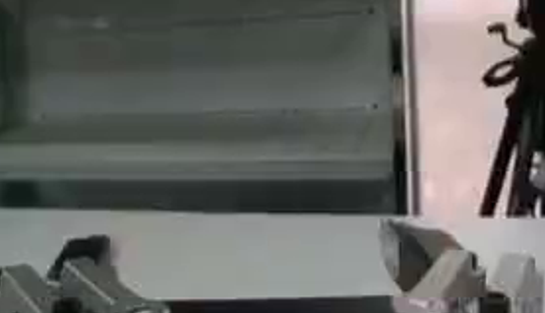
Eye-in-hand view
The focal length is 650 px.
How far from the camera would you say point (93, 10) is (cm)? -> ~146.8 centimeters
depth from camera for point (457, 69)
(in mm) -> ~1428 millimeters
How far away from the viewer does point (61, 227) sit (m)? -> ~0.620 meters
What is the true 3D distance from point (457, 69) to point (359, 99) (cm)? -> ~23.8 centimeters
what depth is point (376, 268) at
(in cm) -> ~48.0 centimeters
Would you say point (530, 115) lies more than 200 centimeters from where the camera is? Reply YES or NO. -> NO
